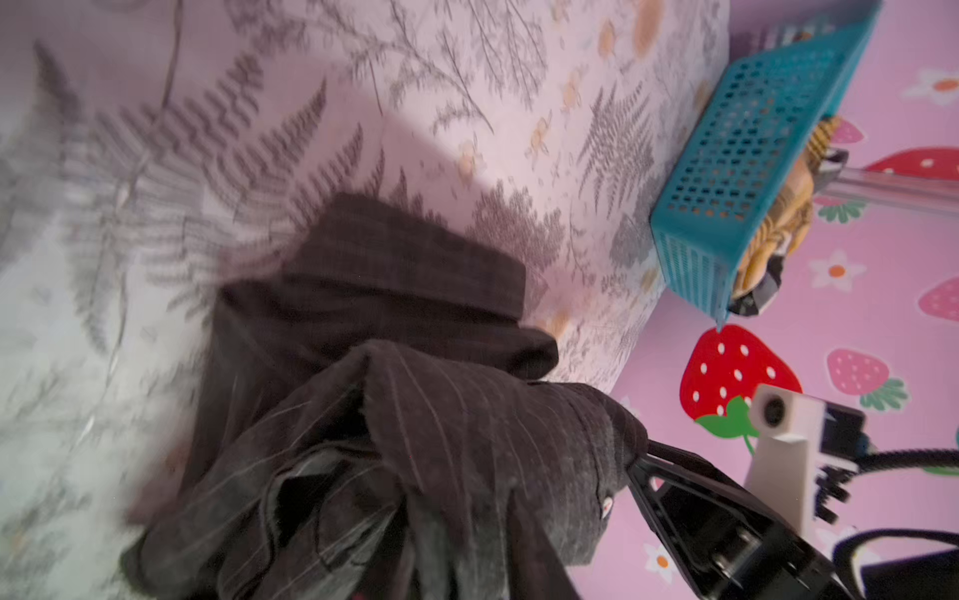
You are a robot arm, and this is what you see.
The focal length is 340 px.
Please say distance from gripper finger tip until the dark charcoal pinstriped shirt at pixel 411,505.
about 1.9 centimetres
